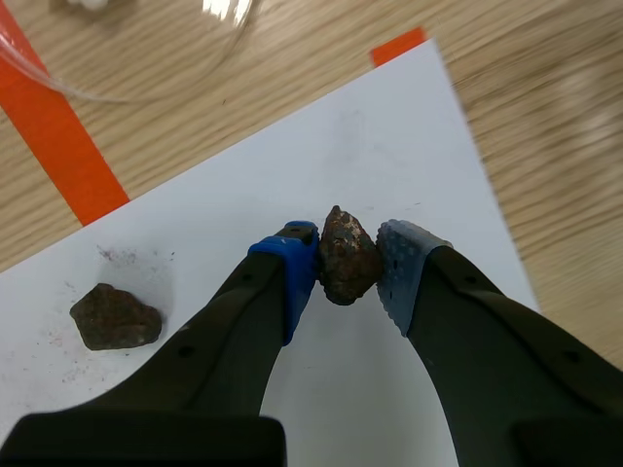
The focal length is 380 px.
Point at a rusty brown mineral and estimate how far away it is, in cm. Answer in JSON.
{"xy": [351, 265], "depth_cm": 13.7}
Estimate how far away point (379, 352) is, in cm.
15.3
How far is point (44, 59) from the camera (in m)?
0.122
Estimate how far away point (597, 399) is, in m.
0.062
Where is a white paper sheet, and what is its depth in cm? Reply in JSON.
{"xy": [384, 150], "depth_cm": 13.4}
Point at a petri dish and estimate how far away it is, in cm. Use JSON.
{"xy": [127, 51], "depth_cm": 12.2}
